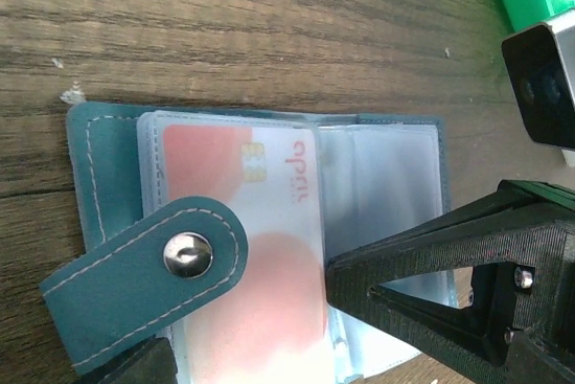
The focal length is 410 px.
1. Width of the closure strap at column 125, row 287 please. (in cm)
2.1 centimetres or so.
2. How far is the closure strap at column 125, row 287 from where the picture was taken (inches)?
About 3.2 inches from the camera.
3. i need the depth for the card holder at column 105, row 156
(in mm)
97 millimetres from the camera.
